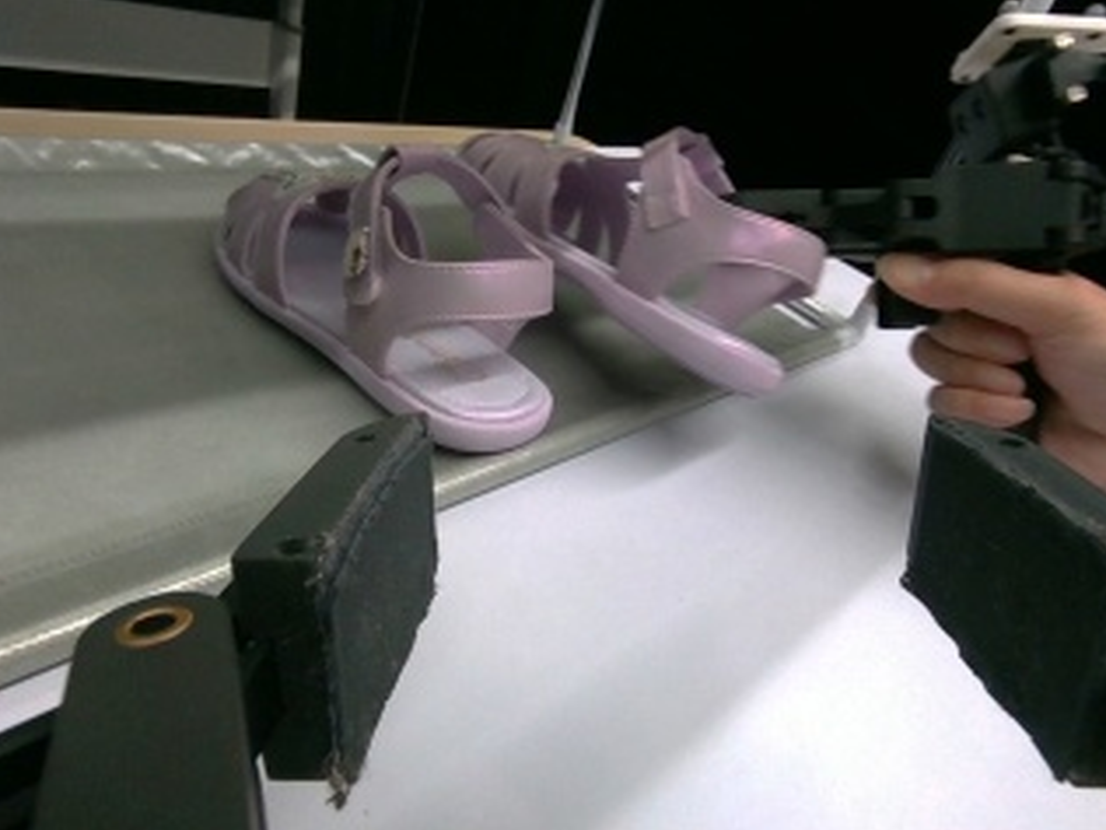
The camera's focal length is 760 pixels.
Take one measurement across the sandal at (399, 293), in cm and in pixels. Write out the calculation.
Physical size ~ 8.2 cm
Edges: (343, 366), (486, 185)
Size in the image = sqrt((486 - 343)**2 + (366 - 185)**2) = 231 px
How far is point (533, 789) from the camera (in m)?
0.172
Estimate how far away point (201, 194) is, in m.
0.343
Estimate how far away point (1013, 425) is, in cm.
28.6
